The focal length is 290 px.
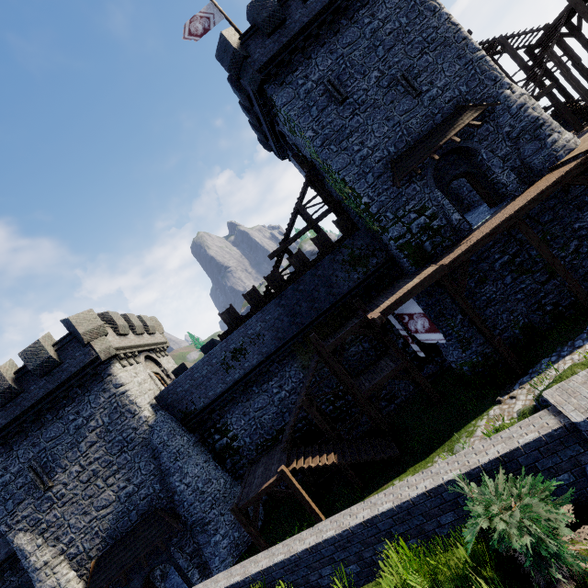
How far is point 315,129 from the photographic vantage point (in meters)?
16.7

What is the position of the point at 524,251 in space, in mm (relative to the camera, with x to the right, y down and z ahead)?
(11846, -2199, 15133)

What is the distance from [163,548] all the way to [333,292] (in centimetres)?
1701

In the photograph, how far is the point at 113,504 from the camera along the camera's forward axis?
16.9m

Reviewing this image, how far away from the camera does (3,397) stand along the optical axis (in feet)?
53.6

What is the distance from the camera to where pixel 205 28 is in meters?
18.3

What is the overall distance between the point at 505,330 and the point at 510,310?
1.01 m

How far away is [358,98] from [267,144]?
40.1ft

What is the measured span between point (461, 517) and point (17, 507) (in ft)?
75.6

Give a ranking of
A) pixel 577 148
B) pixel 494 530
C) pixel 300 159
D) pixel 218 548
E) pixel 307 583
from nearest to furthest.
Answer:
pixel 494 530
pixel 307 583
pixel 577 148
pixel 218 548
pixel 300 159

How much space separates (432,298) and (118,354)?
18.9 metres

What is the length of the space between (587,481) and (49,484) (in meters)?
23.5

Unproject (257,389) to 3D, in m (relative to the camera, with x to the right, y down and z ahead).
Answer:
(-2.40, 6.28, 19.42)

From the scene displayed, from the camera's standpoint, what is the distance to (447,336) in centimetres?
1534

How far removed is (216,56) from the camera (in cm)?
1702

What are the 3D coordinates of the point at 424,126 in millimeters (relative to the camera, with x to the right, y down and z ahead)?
(7082, -9134, 16016)

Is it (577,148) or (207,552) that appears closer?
(577,148)

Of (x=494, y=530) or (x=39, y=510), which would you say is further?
(x=39, y=510)

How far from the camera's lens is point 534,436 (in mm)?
5043

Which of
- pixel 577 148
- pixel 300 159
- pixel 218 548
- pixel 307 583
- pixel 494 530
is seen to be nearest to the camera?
pixel 494 530

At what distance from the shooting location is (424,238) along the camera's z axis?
53.4 ft

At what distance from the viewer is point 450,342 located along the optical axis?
50.1ft
